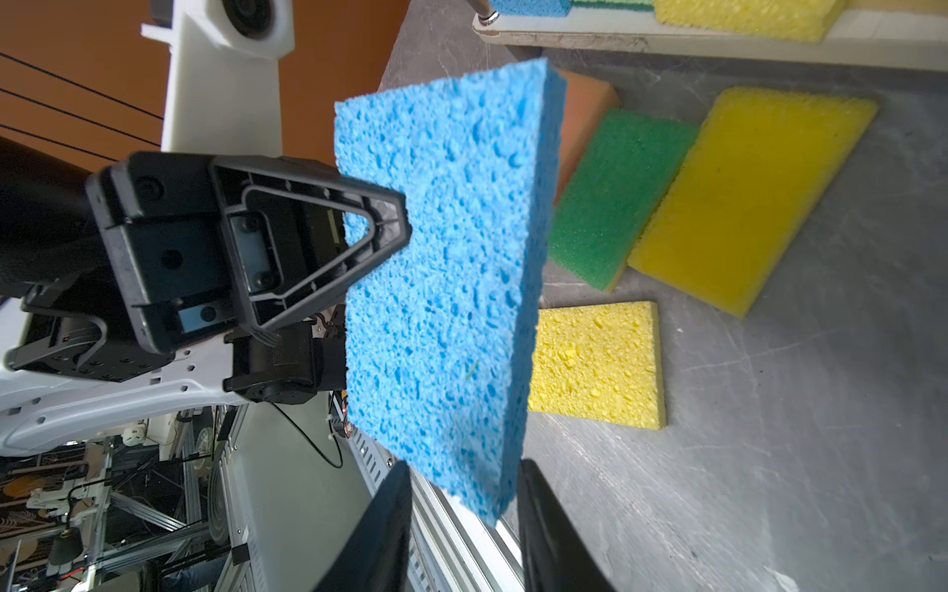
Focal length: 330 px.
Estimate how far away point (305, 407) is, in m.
0.550
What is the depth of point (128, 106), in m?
0.438
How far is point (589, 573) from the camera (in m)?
0.058
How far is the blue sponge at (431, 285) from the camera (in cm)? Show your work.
True size ≈ 12.0 cm
Edges: (413, 466), (452, 79)
Apparent size = √((452 - 413)² + (466 - 79)²) = 389 px
Distance from the camera = focal length · true size / apparent size = 330 · 12.0 / 389 = 10.2 cm
